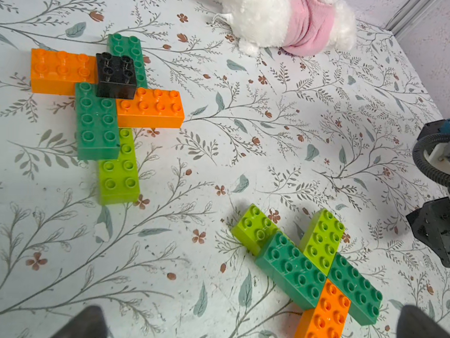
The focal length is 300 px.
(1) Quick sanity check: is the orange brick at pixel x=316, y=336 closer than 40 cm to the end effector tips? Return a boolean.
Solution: True
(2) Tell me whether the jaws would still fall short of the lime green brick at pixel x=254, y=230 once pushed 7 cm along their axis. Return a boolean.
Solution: True
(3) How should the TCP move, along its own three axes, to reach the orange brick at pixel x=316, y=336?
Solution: 5.3 cm to the right, 16.2 cm down, 10.0 cm forward
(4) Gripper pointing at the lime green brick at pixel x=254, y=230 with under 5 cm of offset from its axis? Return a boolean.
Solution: False
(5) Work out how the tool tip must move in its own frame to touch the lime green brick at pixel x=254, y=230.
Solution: 0.2 cm to the left, 11.6 cm down, 17.3 cm forward
